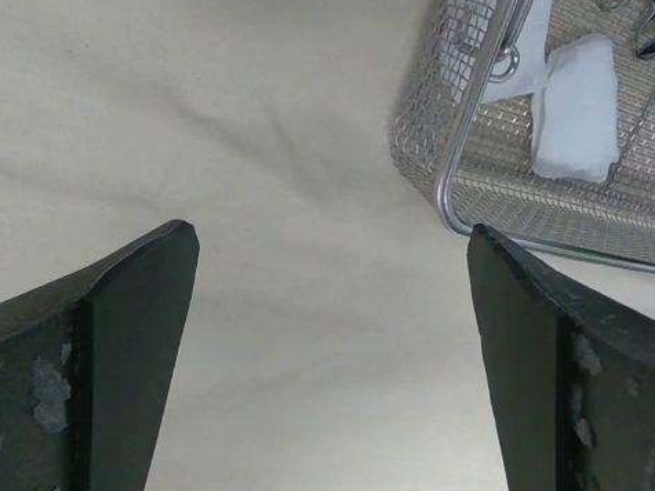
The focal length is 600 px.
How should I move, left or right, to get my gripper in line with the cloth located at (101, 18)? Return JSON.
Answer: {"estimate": "left"}
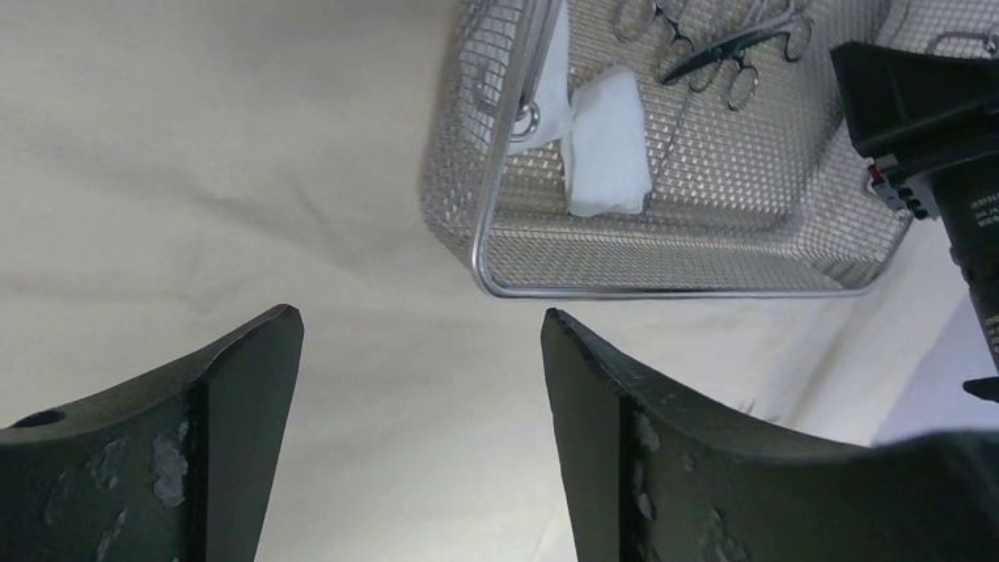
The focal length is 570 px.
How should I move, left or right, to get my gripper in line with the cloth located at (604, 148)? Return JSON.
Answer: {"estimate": "right"}
